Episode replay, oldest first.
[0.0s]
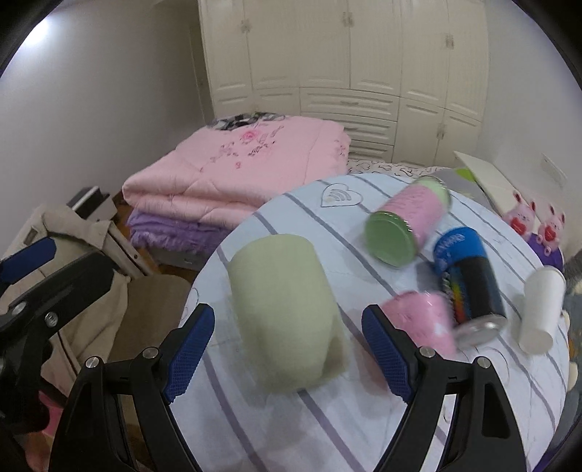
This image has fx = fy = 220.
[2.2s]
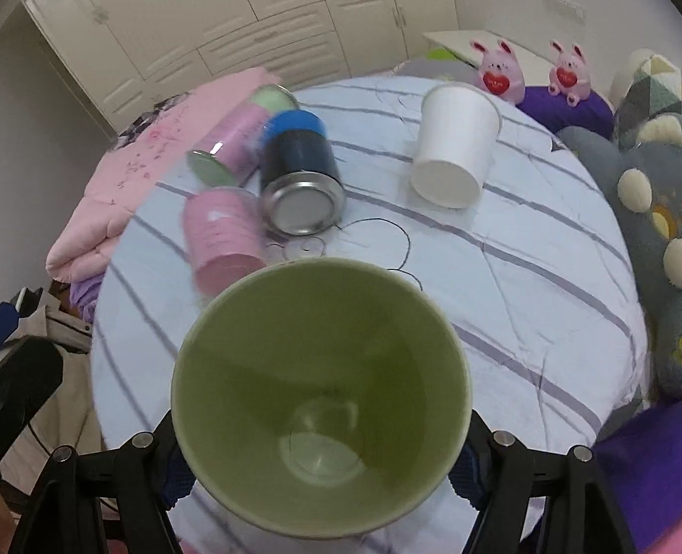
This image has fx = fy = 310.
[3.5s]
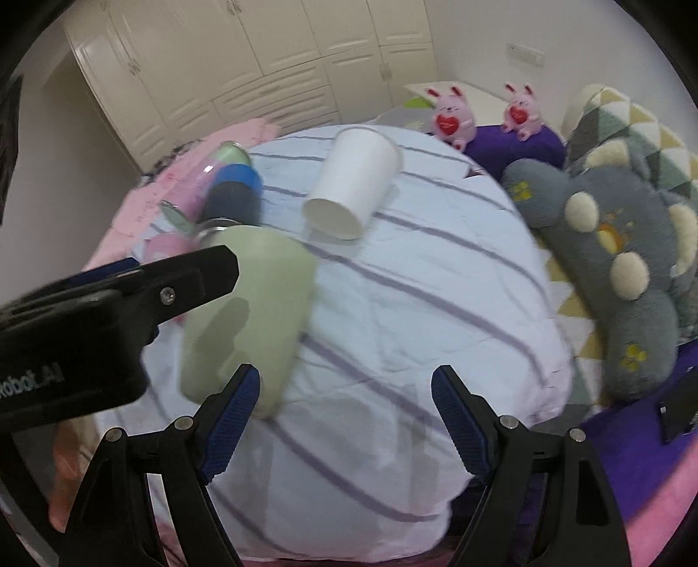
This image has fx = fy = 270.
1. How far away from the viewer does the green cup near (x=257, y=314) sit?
around 135 millimetres
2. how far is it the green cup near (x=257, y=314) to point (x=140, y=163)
around 2343 millimetres
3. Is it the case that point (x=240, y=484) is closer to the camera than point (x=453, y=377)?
no
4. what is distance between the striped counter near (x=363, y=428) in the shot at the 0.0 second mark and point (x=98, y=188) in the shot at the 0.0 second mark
around 2100 millimetres
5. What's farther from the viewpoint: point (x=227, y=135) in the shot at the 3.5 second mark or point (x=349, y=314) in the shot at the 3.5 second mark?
point (x=227, y=135) in the shot at the 3.5 second mark
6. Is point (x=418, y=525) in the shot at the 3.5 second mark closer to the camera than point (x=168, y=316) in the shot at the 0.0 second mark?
yes
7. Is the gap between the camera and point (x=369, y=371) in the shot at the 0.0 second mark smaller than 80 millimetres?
no
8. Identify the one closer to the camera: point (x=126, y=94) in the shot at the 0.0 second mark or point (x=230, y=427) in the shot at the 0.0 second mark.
point (x=230, y=427) in the shot at the 0.0 second mark
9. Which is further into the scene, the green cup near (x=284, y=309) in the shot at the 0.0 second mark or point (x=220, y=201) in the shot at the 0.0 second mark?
point (x=220, y=201) in the shot at the 0.0 second mark
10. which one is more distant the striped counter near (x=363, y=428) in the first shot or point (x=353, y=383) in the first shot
point (x=353, y=383) in the first shot
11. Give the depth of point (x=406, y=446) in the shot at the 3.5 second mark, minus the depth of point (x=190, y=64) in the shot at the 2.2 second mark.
-1227 millimetres
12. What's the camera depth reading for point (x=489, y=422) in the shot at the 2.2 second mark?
around 139 millimetres
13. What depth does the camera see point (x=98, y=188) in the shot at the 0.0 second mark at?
around 1313 millimetres
